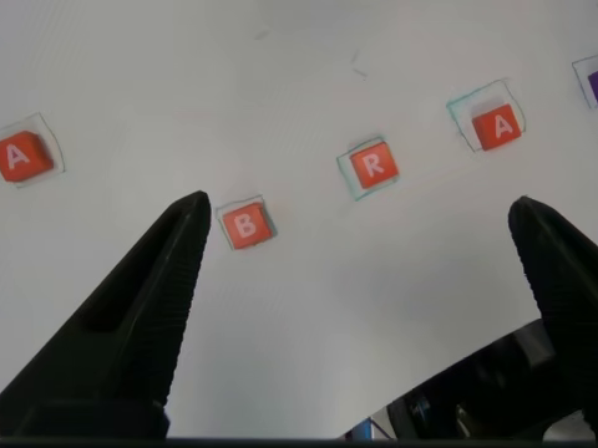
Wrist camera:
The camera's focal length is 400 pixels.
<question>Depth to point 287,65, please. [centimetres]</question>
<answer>33.4</answer>
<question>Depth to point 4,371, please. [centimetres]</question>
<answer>33.3</answer>
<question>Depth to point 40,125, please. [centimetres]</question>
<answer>33.1</answer>
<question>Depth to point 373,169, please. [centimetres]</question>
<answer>32.1</answer>
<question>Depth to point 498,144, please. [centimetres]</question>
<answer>32.5</answer>
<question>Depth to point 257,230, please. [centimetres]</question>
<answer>32.1</answer>
